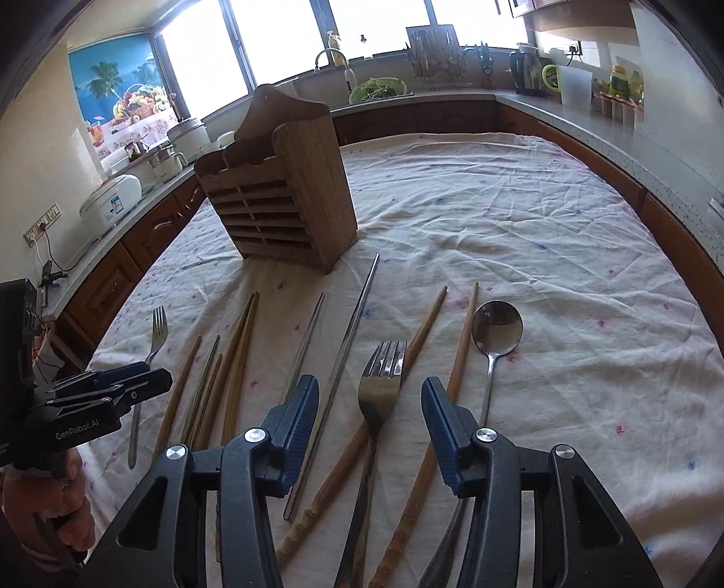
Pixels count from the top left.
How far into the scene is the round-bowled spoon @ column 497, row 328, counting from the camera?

16.4 centimetres.

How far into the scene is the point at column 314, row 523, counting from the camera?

11.8 centimetres.

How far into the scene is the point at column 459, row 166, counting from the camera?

37.6 centimetres.

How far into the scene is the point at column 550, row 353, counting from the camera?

15.3 centimetres.

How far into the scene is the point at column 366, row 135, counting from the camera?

108.4 centimetres.

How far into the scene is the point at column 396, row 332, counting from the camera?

19.6 centimetres.

